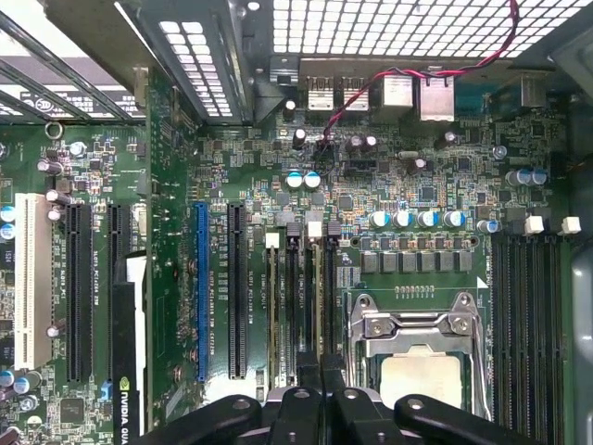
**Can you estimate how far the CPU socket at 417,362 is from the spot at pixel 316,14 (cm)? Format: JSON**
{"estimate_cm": 17.0}

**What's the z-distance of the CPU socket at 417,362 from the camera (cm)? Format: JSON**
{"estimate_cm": 19.2}

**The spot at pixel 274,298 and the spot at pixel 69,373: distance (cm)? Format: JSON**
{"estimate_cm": 10.9}

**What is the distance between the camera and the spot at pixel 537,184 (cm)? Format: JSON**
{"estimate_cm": 20.4}

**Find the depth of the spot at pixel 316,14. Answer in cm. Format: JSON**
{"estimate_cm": 13.1}

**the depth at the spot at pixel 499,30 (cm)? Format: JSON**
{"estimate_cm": 14.3}

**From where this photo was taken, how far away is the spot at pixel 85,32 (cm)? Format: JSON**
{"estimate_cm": 10.4}

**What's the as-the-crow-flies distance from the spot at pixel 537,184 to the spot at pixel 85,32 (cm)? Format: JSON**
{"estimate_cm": 22.2}

